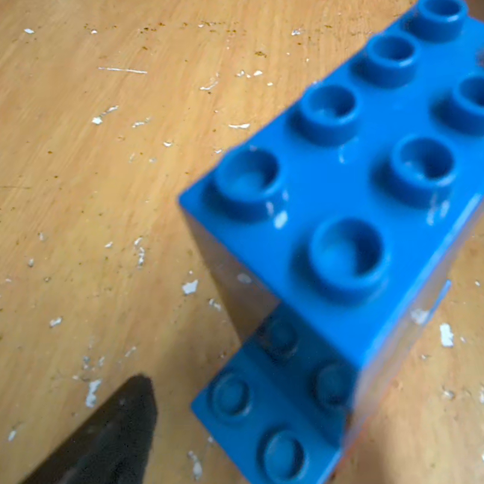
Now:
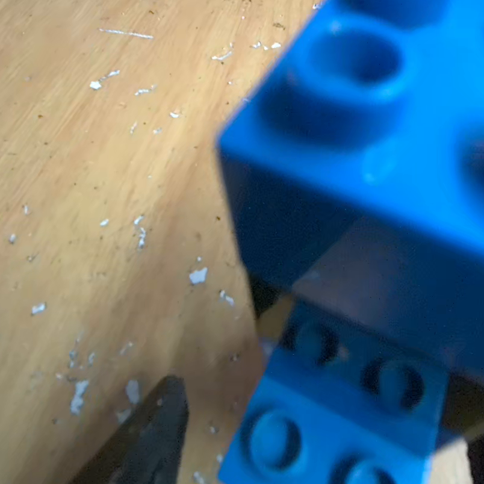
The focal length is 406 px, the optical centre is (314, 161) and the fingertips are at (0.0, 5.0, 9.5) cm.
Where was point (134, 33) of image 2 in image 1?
[130, 69]
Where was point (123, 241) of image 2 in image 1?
[125, 260]
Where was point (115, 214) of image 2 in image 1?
[118, 236]
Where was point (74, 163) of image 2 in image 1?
[81, 193]
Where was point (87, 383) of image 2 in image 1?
[99, 382]
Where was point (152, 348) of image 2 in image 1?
[152, 350]
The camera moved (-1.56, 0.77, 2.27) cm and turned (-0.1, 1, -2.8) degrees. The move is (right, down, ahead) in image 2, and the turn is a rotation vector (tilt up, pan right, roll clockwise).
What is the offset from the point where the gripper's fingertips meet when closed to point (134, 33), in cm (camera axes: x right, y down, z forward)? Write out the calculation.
Same point in image 1: (130, 69)
Lens distortion: small
Corrected for the turn = (130, 69) rotated by (0.1, -1, 2.8) degrees = (126, 58)
Parallax in y = 58 - 33 = 25 px
Pixels from centre = 58 - 161 = -103 px
Depth = (focal length · move down - pixels from centre · move ahead) / parallax = (406 · 0.77 - (-103) · 2.27) / 25 = (312.62 - (-233.81)) / 25 = 546.43 / 25 = 21.9 cm
Right of the camera ≈ -9.7 cm
Down from the camera ≈ -6.5 cm
From the fingertips = (right, down, depth) - fingertips = (-9.7, -6.5, 21.9) - (0.0, 5.0, 9.5) = (-9.7, -11.5, 12.4) cm
Between the fingers? no
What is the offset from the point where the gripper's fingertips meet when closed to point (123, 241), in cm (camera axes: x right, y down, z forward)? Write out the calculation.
Same point in image 1: (125, 260)
Lens distortion: small
Corrected for the turn = (125, 260) rotated by (0.1, -1, 2.8) degrees = (112, 250)
Parallax in x = 112 - 123 = -11 px
Pixels from centre = 112 - 314 = -202 px
Depth = (focal length · move right - pixels from centre · move ahead) / parallax = (406 · (-1.56) - (-202) · 2.27) / (-11) = (-633.36 - (-458.54)) / (-11) = -174.82 / (-11) = 15.9 cm
Right of the camera ≈ -7.5 cm
Down from the camera ≈ 2.9 cm
From the fingertips = (right, down, depth) - fingertips = (-7.5, 2.9, 15.9) - (0.0, 5.0, 9.5) = (-7.5, -2.1, 6.4) cm
Between the fingers? no
